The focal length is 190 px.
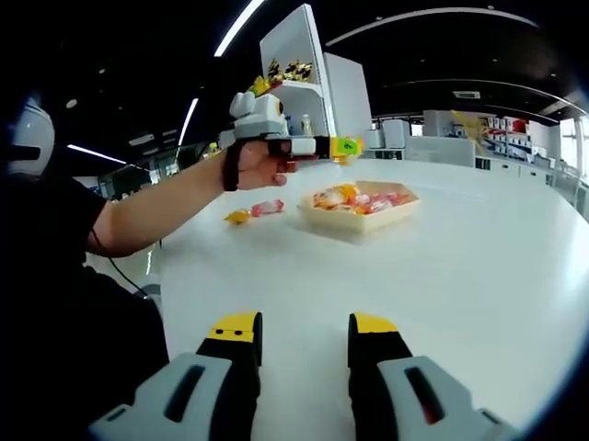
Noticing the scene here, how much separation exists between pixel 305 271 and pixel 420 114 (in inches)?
270.68

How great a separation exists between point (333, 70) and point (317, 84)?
2.016 metres

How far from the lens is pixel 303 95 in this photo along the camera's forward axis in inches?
42.11

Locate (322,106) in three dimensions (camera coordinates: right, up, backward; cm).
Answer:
(12.6, 72.9, -106.5)

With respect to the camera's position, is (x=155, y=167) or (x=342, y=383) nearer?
(x=342, y=383)

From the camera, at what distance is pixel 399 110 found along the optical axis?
4638 mm

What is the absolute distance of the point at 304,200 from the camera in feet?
1.117

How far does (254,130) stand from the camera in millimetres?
249

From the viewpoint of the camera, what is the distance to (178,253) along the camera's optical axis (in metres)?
0.279

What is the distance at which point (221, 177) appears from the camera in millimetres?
282

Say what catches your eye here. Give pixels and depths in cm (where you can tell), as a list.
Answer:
- bowl [358,212]
- tabletop [254,211]: 39.1 cm

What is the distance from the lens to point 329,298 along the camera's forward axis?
0.158 meters

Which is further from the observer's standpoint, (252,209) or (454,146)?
(454,146)

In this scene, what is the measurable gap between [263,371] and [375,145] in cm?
278.5

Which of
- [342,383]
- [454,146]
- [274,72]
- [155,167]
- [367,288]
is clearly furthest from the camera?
[155,167]

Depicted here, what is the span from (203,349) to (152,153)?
23.284ft

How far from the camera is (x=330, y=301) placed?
154 millimetres

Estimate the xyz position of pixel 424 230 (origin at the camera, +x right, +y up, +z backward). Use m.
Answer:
(0.173, -0.012, -0.236)
